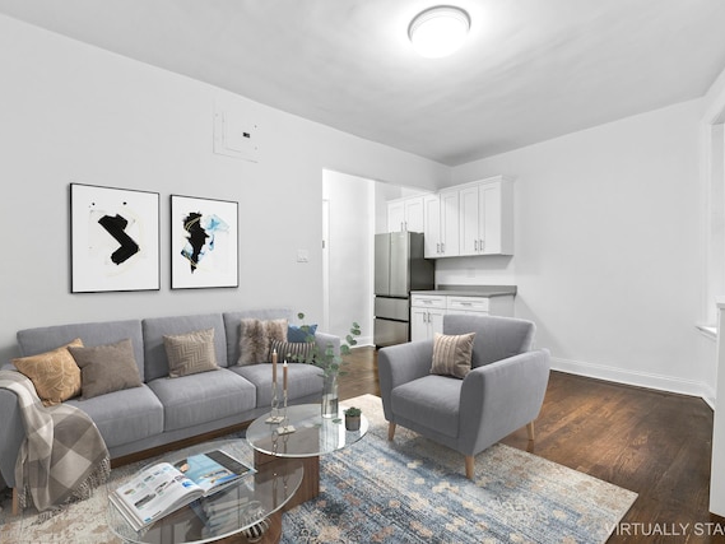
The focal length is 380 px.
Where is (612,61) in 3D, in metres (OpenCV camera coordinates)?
(1.93, -1.62, 2.97)

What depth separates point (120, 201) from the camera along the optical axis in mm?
2945

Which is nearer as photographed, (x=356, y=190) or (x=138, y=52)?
(x=138, y=52)

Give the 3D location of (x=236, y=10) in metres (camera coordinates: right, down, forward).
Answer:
(-0.80, -1.65, 2.43)

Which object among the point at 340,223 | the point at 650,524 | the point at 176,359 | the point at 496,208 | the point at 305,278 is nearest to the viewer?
the point at 650,524

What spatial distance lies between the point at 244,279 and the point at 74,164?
1.54 m

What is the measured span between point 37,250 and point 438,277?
480 centimetres

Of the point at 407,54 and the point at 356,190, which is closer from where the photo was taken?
the point at 407,54

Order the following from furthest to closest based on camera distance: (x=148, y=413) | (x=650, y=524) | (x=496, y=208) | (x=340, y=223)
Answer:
(x=340, y=223) → (x=496, y=208) → (x=148, y=413) → (x=650, y=524)

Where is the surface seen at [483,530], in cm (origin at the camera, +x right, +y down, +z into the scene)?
(56, 120, 178)

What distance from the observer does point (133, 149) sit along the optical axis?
302cm

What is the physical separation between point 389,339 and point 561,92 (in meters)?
3.79

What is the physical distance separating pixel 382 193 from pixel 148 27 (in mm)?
4159

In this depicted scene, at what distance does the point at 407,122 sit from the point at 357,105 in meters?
0.70

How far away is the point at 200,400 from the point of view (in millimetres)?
2521

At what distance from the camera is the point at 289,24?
256 centimetres

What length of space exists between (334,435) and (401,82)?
9.30ft

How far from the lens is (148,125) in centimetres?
310

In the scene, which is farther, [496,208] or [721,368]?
[496,208]

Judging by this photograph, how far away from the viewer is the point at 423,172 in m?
5.49

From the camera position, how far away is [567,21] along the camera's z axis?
97.4 inches

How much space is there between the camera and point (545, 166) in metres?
4.76

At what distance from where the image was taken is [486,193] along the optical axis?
5021mm
